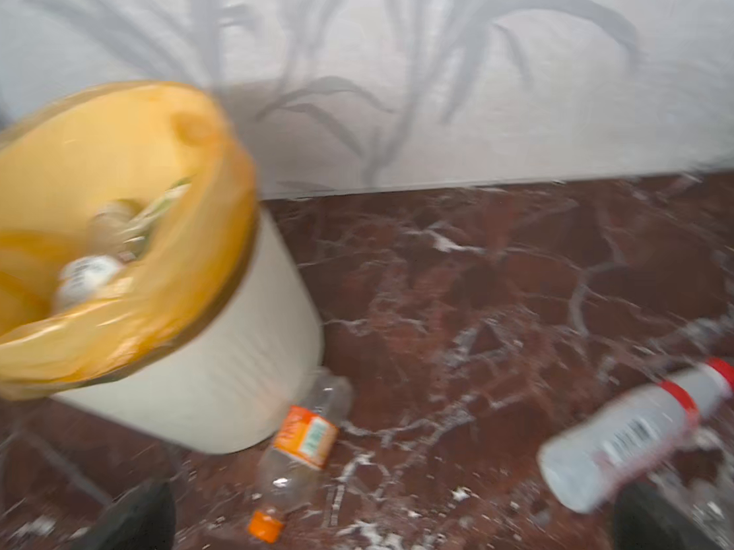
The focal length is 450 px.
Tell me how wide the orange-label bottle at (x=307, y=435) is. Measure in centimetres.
5.5 centimetres
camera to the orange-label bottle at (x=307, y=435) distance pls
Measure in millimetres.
451 millimetres
